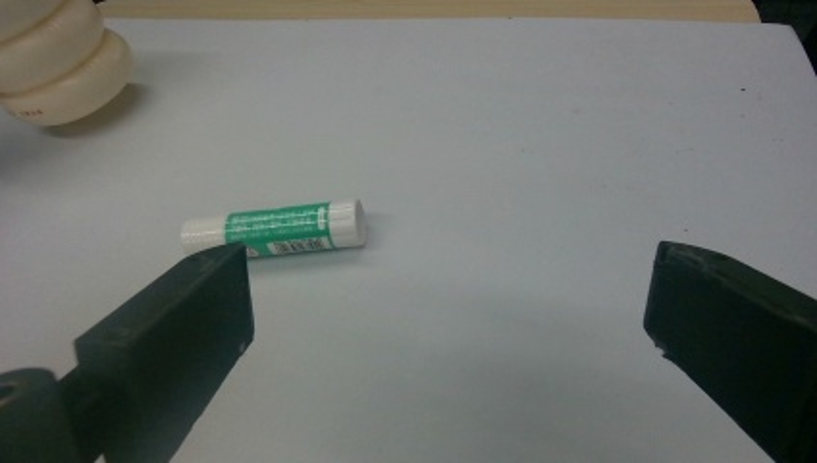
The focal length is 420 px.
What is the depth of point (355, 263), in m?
0.222
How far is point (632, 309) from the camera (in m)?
0.185
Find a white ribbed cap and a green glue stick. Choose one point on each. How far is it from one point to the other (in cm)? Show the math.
White ribbed cap: pixel (347, 217), depth ≈ 21.2 cm
Green glue stick: pixel (324, 226), depth ≈ 21.2 cm
Offset in the image plane ≈ 1.3 cm
Depth offset = 21.2 - 21.2 = 0.0 cm
Straight-line distance = √(offset in the image plane² + depth offset²) = √(1.3² + 0.0²) = 1.3 cm
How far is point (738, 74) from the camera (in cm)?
27.2
